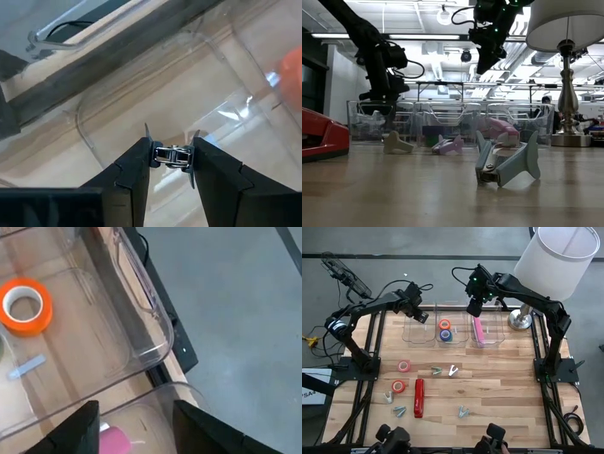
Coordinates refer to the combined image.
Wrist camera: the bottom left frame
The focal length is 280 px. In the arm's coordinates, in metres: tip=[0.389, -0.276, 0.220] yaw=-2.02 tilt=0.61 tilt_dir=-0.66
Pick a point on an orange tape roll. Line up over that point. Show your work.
Orange tape roll: at (23, 305)
Where the gripper would land: (94, 424)
Offset right in the picture ≈ -0.089 m
Offset up in the picture ≈ 0.138 m
Picture right, in the arm's axes = (cos(yaw), sin(yaw)) = (cos(-2.02), sin(-2.02)) = (-0.434, -0.901)
Picture up, in the arm's axes = (-sin(yaw), cos(yaw)) = (0.901, -0.434)
Move = offset right * picture right + offset up * picture up = -0.089 * (-0.434, -0.901) + 0.138 * (0.901, -0.434) = (0.163, 0.020) m
New position = tip + move = (0.389, -0.276) + (0.163, 0.020) = (0.552, -0.256) m
Length of the move = sqrt(0.163^2 + 0.020^2) = 0.164 m
Lined up before moving (within 0.02 m)? 0.164 >= 0.02, so no
